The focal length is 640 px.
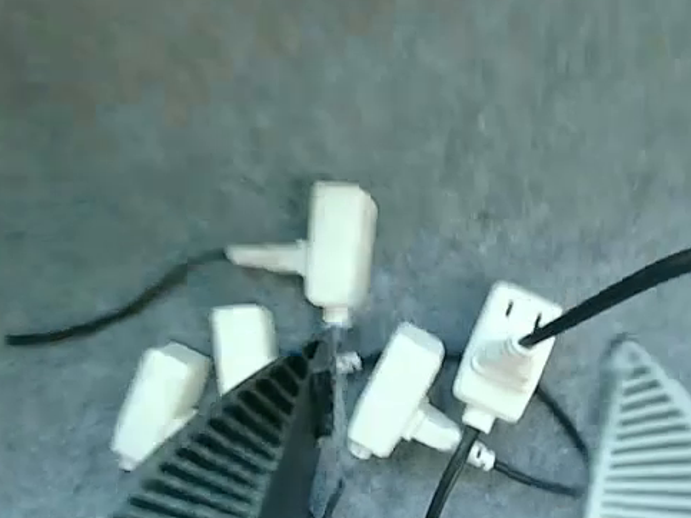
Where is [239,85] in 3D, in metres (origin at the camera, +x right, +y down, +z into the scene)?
(-0.047, -0.078, 0.292)

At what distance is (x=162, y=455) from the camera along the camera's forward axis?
95 mm

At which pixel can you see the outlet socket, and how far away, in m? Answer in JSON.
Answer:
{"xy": [520, 321], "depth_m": 0.231}

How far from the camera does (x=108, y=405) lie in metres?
0.300

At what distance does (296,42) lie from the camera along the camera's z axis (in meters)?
0.287

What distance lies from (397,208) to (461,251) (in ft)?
0.108

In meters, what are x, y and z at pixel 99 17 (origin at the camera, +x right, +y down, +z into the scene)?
(-0.114, -0.112, 0.307)

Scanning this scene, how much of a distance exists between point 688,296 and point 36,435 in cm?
29.2

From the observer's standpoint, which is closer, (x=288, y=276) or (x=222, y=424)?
(x=222, y=424)

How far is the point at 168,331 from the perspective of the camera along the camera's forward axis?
29.6 cm

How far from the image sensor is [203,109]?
0.296 meters

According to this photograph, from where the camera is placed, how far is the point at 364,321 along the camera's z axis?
27.8cm

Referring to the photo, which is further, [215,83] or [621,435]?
[215,83]

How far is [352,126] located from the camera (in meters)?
0.281

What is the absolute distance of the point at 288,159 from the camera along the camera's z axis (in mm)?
287

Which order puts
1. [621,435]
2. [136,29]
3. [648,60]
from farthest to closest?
[136,29]
[648,60]
[621,435]

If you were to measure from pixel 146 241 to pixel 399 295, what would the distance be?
119 mm

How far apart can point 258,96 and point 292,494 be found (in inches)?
8.58
